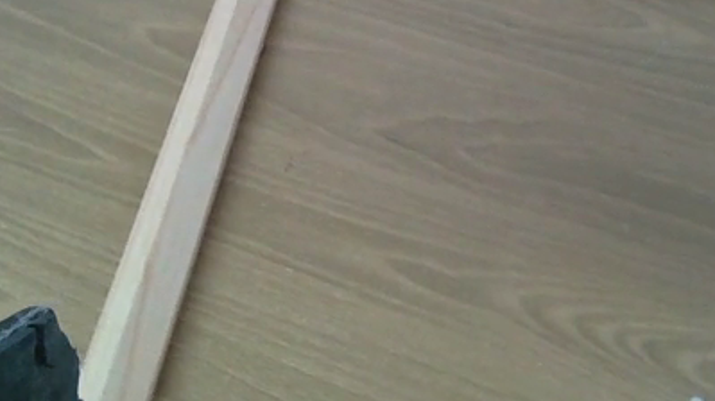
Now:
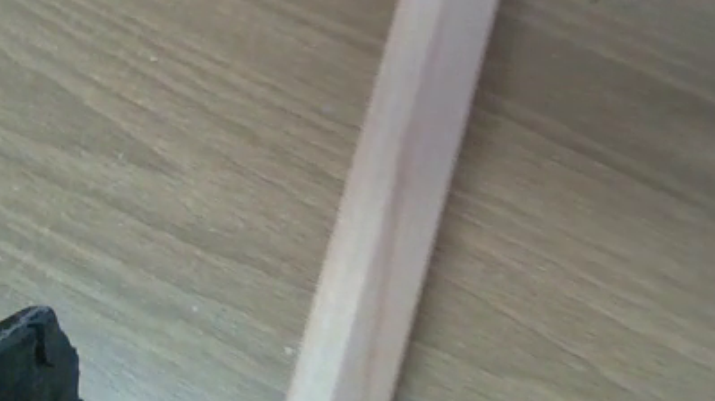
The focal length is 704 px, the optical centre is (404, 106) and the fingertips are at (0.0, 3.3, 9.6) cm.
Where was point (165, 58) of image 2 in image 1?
[12, 225]
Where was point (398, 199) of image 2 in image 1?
[147, 293]
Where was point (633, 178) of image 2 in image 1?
[309, 275]
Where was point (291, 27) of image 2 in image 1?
[97, 200]
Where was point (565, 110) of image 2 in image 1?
[267, 236]
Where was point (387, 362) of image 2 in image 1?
out of view
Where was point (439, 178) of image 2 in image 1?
[181, 283]
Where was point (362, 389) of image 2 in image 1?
out of view
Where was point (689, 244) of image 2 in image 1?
[343, 314]
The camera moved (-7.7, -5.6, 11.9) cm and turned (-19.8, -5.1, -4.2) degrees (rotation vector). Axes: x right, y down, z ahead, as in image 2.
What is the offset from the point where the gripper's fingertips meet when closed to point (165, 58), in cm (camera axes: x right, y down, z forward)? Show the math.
Match in image 1: (12, 225)
Lens distortion: small
Without the rotation = (12, 225) rotated by (19.8, 5.1, 4.2) degrees = (89, -47)
Parallax in y = -47 - 58 = -105 px
Pixels from centre = -47 - 106 = -153 px
Depth = (focal length * move down - pixels from centre * move ahead) / parallax = (704 * (-5.6) - (-153) * 11.9) / (-105) = (-3942.4 - (-1820.7)) / (-105) = -2121.7 / (-105) = 20.2 cm
Right of the camera = (x - centre x) * depth / focal length = (165 - 404) * 20.2 / 704 = -6.9 cm
Down from the camera = (y - centre y) * depth / focal length = (58 - 106) * 20.2 / 704 = -1.4 cm
From the fingertips = (right, down, depth) - fingertips = (-6.9, -1.4, 20.2) - (0.0, 3.3, 9.6) = (-6.9, -4.7, 10.6) cm
Between the fingers? no
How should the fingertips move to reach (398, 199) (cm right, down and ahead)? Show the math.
Match in image 1: (147, 293)
Lens distortion: small
Without the rotation = (147, 293) rotated by (19.8, 5.1, 4.2) degrees = (218, 28)
Parallax in x = 218 - 398 = -180 px
Pixels from centre = 218 - 404 = -186 px
Depth = (focal length * move right - pixels from centre * move ahead) / parallax = (704 * (-7.7) - (-186) * 11.9) / (-180) = (-5420.8 - (-2213.4)) / (-180) = -3207.4 / (-180) = 17.8 cm
Right of the camera = (x - centre x) * depth / focal length = (398 - 404) * 17.8 / 704 = -0.2 cm
Down from the camera = (y - centre y) * depth / focal length = (199 - 106) * 17.8 / 704 = 2.4 cm
From the fingertips = (right, down, depth) - fingertips = (-0.2, 2.4, 17.8) - (0.0, 3.3, 9.6) = (-0.2, -0.9, 8.2) cm
Between the fingers? no
